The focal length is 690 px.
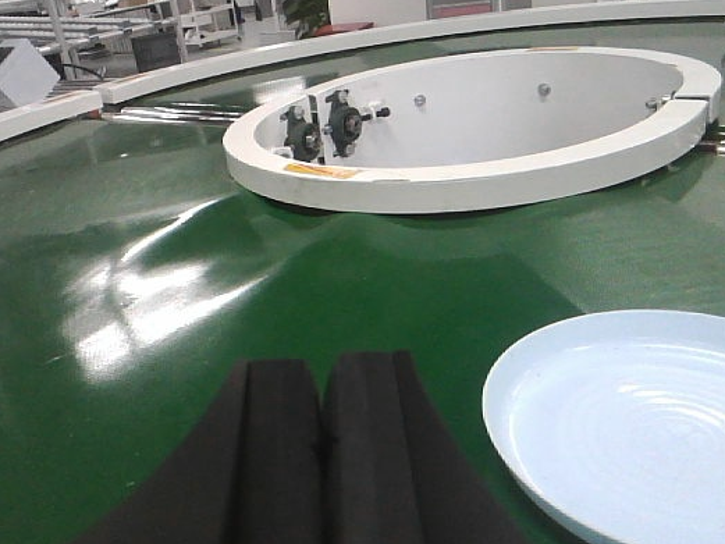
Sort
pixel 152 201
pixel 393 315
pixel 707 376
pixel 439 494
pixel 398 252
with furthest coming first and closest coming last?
pixel 152 201 → pixel 398 252 → pixel 393 315 → pixel 707 376 → pixel 439 494

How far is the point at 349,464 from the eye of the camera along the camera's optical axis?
0.091 metres

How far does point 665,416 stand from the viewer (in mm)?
359

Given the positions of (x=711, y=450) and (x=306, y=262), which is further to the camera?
(x=306, y=262)

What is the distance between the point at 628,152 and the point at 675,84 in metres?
0.306

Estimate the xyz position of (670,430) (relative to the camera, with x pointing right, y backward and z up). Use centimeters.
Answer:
(14.7, -35.0, -7.6)

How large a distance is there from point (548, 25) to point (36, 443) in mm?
1453

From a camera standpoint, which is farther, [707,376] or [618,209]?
[618,209]

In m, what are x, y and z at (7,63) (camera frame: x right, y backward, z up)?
(-0.842, -1.568, 0.496)

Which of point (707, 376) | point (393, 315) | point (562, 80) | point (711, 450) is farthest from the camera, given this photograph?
point (562, 80)

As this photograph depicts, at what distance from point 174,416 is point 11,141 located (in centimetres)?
92.6

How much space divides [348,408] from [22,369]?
17.22 inches

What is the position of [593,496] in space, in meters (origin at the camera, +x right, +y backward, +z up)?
(0.101, -0.319, -0.098)

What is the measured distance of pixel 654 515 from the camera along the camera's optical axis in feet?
1.004

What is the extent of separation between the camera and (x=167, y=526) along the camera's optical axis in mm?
78

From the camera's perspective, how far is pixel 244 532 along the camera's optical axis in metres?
0.083

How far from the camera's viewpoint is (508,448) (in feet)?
1.130

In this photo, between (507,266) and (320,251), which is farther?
(320,251)

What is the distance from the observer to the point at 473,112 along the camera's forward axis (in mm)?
1153

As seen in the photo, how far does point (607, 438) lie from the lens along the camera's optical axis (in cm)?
34.9

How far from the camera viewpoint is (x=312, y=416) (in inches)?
4.05

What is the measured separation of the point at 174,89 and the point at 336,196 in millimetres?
900

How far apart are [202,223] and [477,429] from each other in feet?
1.324
